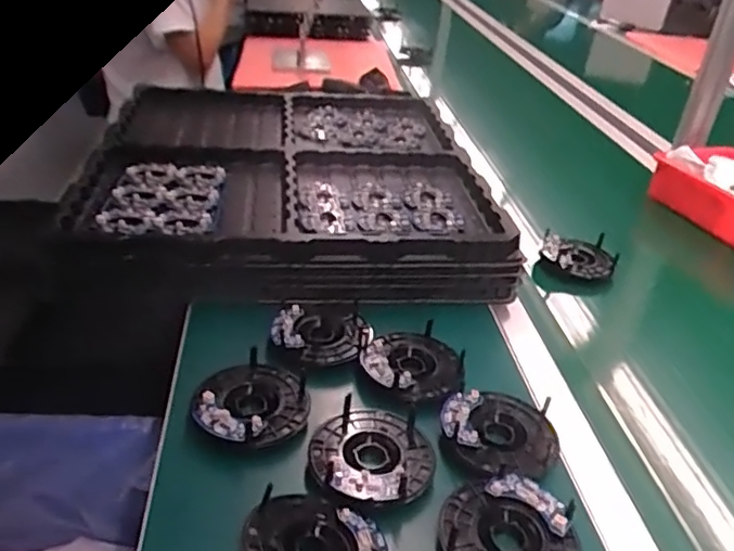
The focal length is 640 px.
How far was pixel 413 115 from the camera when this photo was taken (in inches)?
44.99

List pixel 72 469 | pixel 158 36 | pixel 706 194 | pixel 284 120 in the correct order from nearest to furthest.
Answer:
pixel 72 469
pixel 706 194
pixel 284 120
pixel 158 36

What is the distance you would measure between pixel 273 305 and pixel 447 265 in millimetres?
203

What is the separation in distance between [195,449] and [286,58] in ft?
4.730

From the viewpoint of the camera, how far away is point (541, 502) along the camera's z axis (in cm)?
49.0

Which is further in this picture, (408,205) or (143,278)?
(408,205)

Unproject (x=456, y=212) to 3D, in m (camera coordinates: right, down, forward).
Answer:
(0.117, -0.082, 0.831)

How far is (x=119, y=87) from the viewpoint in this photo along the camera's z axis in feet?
4.998

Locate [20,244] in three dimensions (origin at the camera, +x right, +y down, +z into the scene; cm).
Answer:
(-38.4, -3.4, 70.8)

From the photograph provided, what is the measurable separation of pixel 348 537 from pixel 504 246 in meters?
0.393

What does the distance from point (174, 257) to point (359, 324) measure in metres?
0.214

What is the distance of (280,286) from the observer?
2.372 ft

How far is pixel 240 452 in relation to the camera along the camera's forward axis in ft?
1.732

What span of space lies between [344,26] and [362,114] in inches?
34.67

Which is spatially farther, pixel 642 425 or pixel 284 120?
pixel 284 120

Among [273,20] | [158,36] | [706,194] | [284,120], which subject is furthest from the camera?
[273,20]

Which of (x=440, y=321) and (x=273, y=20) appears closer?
(x=440, y=321)

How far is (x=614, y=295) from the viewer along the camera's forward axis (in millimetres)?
1378

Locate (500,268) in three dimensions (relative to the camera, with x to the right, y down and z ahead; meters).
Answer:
(0.155, -0.008, 0.743)

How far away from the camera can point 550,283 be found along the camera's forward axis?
2.805 feet

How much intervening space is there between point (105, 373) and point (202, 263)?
0.477 metres

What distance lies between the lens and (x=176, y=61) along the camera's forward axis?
4.629 ft

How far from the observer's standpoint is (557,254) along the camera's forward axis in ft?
2.833
